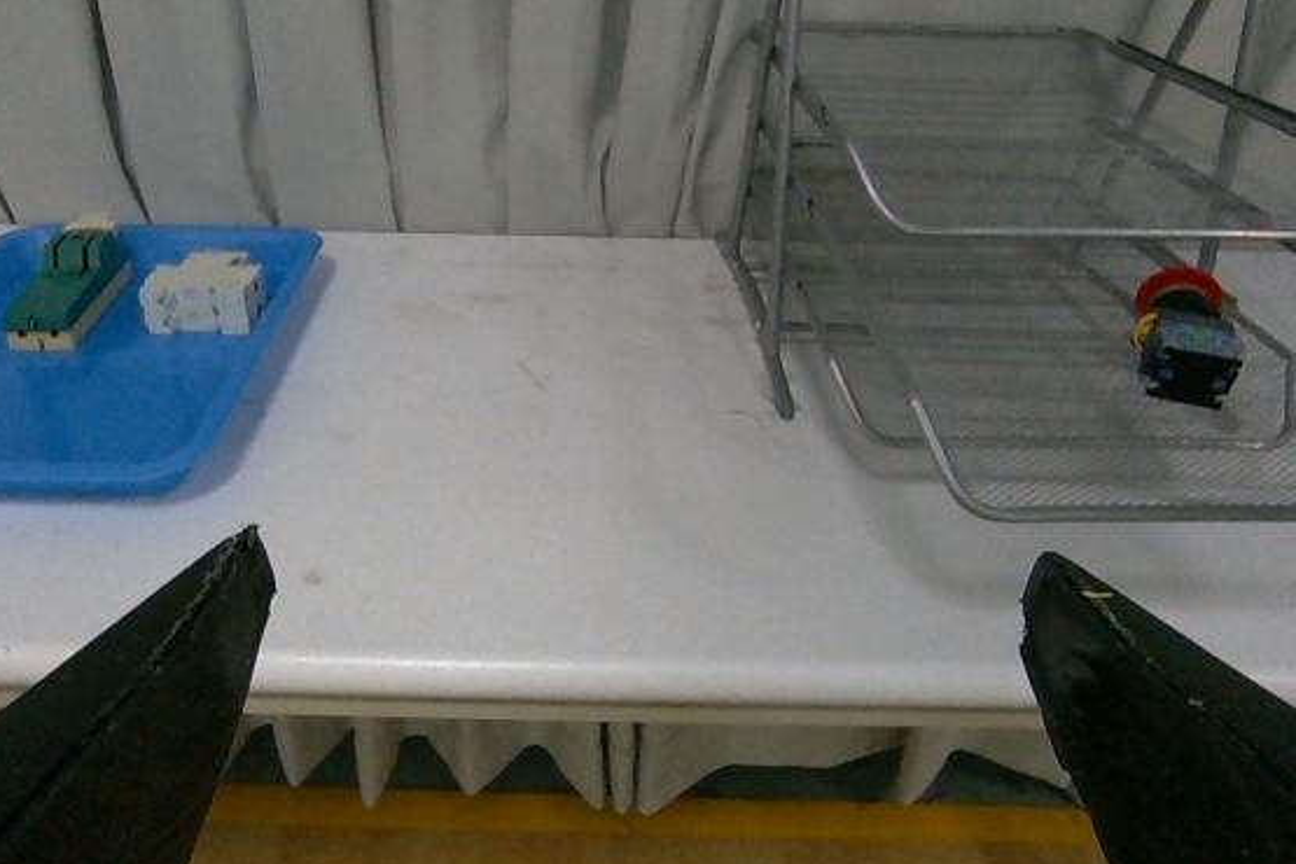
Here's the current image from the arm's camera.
From this photo, how wide is the white blocky component? Reply in plain English. -> roughly 0.084 meters
distance from the green-and-cream switch block at pixel (66, 283) to the blue tray at pixel (36, 395)? Reply in plain English. -> The distance is about 0.100 meters.
Of the two, the blue tray and the button, which is closest to the camera? Reply in plain English. -> The button is closer to the camera.
How far off is the white blocky component from whoever took this picture? Reply in plain English. -> Depth: 0.645 meters.
